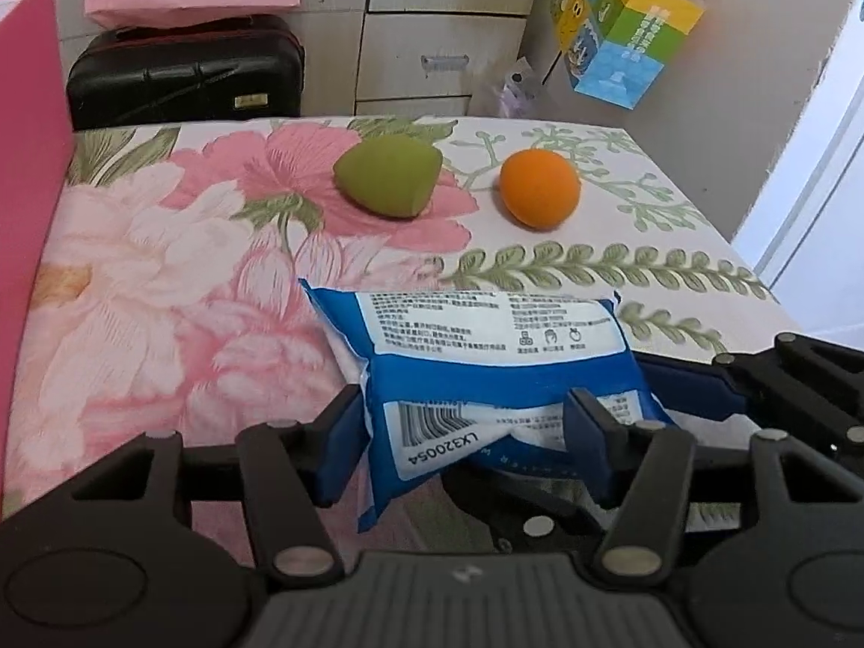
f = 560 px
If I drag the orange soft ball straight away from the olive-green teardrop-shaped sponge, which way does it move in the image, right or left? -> right
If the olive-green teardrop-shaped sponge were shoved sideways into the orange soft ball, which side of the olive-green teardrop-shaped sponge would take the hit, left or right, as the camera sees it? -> right
